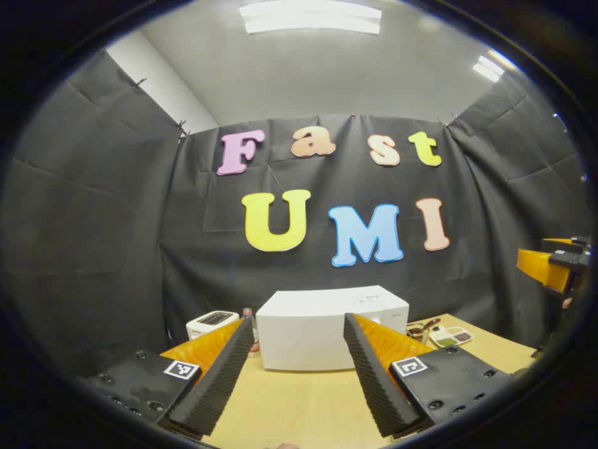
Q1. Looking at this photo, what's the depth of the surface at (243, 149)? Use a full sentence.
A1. From the viewpoint of this photo, the surface at (243, 149) is 44.1 inches away.

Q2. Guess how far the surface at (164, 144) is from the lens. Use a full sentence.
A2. Relative to the camera, the surface at (164, 144) sits at a depth of 39.6 inches.

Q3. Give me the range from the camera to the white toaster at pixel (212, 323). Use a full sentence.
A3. From where the picture was taken, the white toaster at pixel (212, 323) is about 22.8 inches away.

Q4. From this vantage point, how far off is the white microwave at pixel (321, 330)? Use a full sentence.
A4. Relative to the camera, the white microwave at pixel (321, 330) sits at a depth of 18.4 inches.

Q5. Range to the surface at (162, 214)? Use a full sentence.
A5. From where the picture was taken, the surface at (162, 214) is about 38.5 inches away.

